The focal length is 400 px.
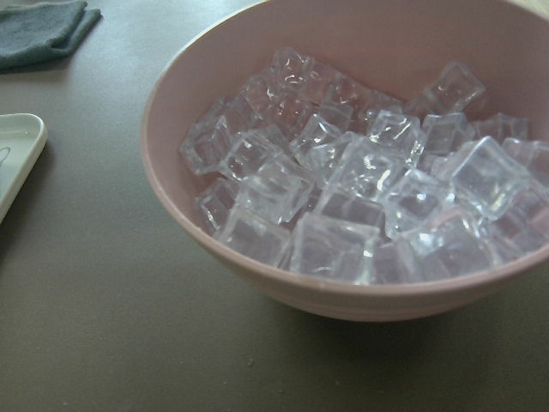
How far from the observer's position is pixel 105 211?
282mm

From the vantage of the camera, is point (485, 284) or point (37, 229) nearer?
point (485, 284)

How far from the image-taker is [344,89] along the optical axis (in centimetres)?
25.1

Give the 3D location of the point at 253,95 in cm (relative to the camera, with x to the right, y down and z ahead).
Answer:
(-1.3, -6.6, 23.5)

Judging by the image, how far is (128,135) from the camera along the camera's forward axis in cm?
33.1

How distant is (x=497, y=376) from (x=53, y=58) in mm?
478

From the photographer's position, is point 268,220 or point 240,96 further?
point 240,96

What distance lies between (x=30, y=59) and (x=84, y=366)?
0.353m

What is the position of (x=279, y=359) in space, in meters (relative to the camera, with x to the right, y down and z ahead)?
(0.002, 0.077, 0.204)

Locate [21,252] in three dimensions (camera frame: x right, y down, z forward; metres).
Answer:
(-0.170, 0.030, 0.268)

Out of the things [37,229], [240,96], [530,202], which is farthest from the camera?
[37,229]

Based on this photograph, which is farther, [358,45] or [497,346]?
[358,45]

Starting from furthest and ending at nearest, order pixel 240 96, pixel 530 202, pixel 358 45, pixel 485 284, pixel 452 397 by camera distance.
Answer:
pixel 358 45 → pixel 240 96 → pixel 452 397 → pixel 530 202 → pixel 485 284

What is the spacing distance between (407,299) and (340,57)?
183mm

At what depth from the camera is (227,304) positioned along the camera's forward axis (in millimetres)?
227

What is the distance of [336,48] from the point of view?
0.828ft

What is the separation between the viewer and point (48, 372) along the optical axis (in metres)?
0.215

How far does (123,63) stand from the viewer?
40.2 cm

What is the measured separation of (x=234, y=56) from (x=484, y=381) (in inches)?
8.42

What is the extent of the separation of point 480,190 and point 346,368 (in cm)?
10.9

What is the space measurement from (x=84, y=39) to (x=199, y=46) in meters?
0.304

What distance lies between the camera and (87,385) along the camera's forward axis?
20.8 cm

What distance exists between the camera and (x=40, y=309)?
0.240 metres
